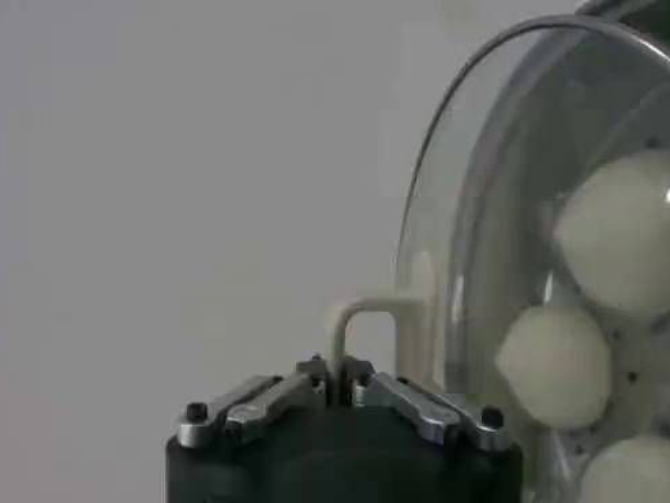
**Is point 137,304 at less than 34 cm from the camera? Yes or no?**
No

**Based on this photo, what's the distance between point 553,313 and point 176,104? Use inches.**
17.3

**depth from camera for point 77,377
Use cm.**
49.9

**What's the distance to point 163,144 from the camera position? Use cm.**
50.7

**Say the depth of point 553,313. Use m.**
0.287

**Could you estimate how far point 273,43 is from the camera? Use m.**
0.515

